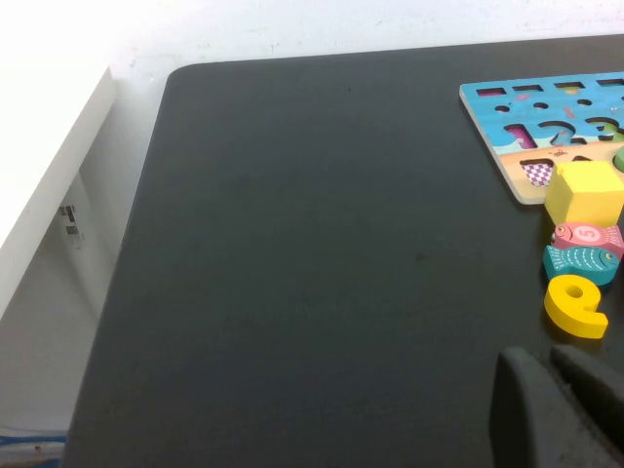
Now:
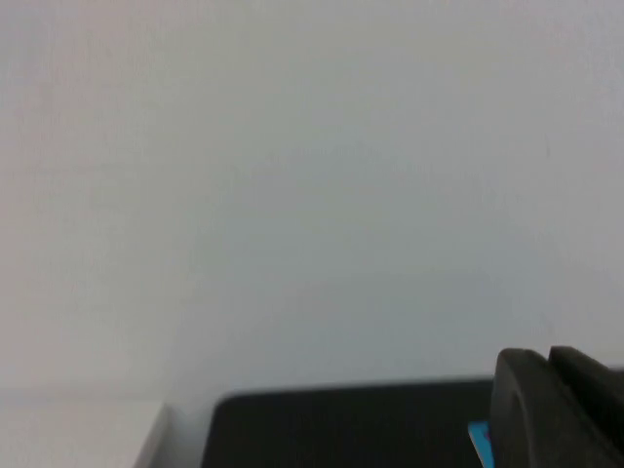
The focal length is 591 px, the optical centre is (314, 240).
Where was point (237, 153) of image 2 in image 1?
out of view
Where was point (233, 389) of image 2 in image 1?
[190, 57]
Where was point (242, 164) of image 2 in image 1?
out of view
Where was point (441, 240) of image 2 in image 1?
out of view
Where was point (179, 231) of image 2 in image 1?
out of view
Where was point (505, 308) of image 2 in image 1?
out of view
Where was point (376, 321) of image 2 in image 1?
out of view
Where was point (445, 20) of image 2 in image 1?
out of view
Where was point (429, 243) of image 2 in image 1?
out of view
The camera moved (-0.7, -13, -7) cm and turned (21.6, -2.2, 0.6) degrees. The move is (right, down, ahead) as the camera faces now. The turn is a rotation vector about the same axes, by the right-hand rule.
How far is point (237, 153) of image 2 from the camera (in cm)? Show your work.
In image 1: out of view, so can't triangulate
Depth ≈ 63.7 cm
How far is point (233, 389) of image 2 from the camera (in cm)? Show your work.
In image 1: (190, 57)
Lens distortion: small
Without the rotation = (190, 57) rotated by (-21.6, 2.2, -0.6) degrees = (218, 287)
Parallax in y = 287 - 389 = -102 px
Pixels from centre = 287 - 240 = 47 px
Depth = (focal length · move down - pixels from centre · move ahead) / parallax = (591 · (-13) - 47 · (-7)) / (-102) = (-7683 - (-329)) / (-102) = -7354 / (-102) = 72.1 cm
